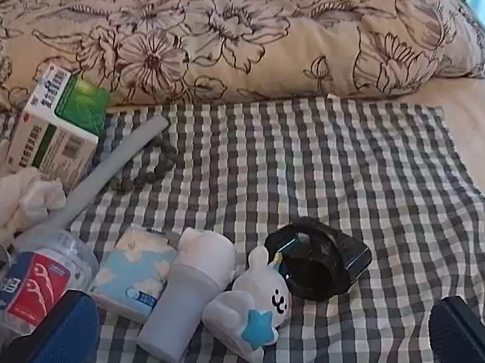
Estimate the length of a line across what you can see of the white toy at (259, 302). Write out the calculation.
Actual span ≈ 6.0 cm
Opposite edges: (225, 344), (282, 276)
Apparent span = √((282 - 225)² + (344 - 276)²) = 89 px
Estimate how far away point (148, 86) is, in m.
0.45
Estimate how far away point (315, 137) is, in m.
0.42
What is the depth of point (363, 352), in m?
0.25
